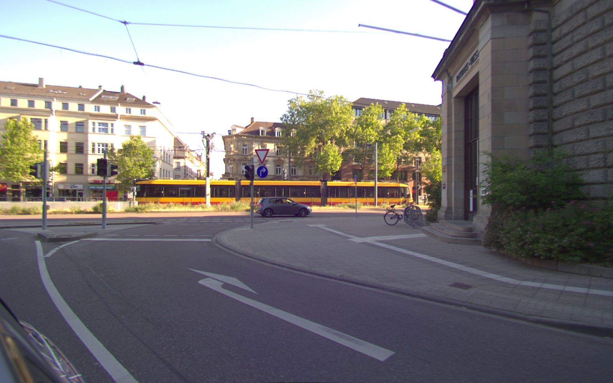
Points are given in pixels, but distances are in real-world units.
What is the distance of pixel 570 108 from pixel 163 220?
20.8 metres

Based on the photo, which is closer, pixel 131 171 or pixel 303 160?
pixel 131 171

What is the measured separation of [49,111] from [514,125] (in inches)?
2555

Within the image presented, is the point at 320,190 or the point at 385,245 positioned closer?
the point at 385,245

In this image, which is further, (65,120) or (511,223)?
(65,120)

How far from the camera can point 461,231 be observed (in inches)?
401

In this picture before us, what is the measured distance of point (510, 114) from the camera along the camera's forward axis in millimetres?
8968

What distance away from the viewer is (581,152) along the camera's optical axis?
7.58 metres

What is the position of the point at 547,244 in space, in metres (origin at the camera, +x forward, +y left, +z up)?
(6.12, -4.72, -1.00)

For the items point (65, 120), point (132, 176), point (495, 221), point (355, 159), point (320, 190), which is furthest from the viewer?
point (355, 159)

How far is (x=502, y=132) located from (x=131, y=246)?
11.5 meters

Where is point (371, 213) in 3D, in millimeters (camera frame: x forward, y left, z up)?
(29464, -6454, -2092)

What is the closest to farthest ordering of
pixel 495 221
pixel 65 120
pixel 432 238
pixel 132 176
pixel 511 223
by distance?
pixel 511 223
pixel 495 221
pixel 432 238
pixel 132 176
pixel 65 120

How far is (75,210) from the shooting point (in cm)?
2407

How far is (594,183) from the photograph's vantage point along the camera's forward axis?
24.5 ft

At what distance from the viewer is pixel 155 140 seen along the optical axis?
56609mm

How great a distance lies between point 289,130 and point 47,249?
51317 millimetres

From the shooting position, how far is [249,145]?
62762mm

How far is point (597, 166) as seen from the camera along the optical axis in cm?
737

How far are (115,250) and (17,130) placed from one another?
51933mm

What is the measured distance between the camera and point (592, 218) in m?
6.07

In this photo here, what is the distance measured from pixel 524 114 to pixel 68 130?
206 feet

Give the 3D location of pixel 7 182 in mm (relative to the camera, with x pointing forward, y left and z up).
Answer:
(50051, 46250, 1219)
